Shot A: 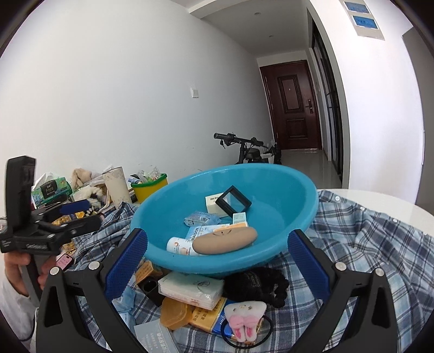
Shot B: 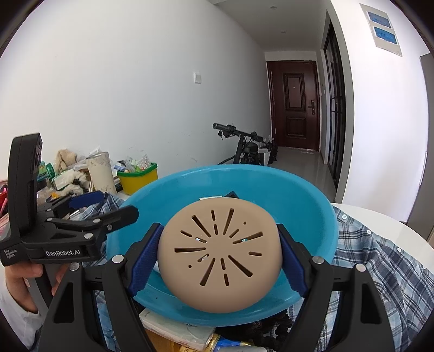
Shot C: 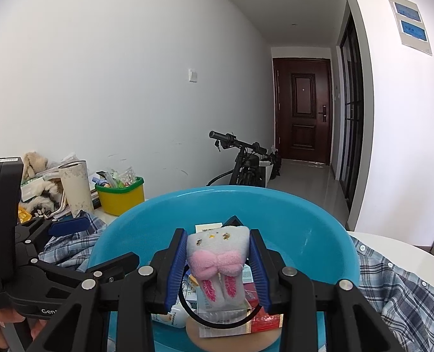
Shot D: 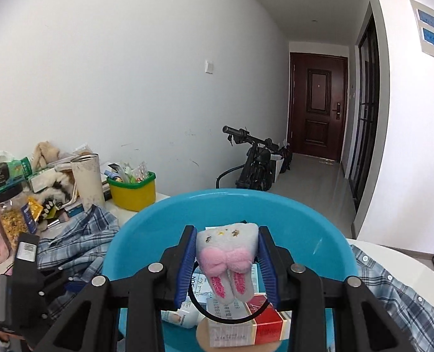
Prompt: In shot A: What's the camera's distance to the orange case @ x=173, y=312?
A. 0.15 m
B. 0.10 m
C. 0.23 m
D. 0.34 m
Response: A

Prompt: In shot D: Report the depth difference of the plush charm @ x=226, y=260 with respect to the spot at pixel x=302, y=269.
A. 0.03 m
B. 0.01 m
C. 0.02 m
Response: A

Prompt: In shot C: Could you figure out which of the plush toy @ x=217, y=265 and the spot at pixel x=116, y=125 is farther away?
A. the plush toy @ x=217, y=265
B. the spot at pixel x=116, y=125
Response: B

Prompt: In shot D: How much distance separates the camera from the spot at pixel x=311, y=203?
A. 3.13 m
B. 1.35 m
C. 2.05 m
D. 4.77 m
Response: C

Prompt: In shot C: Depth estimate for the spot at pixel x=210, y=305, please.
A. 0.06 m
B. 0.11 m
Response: B

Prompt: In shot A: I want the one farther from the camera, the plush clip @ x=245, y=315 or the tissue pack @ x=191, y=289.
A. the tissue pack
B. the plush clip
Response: A

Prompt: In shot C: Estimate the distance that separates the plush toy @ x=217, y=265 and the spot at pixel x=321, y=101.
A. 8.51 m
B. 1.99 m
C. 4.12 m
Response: C

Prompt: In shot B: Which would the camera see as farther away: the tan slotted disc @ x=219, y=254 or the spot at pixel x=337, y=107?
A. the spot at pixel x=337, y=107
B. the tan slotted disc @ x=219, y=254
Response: A

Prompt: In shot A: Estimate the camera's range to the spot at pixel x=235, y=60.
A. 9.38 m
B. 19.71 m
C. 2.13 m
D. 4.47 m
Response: C

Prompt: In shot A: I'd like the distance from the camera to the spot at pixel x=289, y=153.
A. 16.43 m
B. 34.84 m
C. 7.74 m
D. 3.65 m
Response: D

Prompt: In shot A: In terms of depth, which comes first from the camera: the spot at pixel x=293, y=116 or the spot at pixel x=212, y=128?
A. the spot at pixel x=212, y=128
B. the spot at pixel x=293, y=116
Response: A

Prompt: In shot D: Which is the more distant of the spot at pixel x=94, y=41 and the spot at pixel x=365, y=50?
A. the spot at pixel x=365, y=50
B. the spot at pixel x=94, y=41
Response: A

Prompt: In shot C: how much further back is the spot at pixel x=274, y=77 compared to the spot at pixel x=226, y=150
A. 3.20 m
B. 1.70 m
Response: B

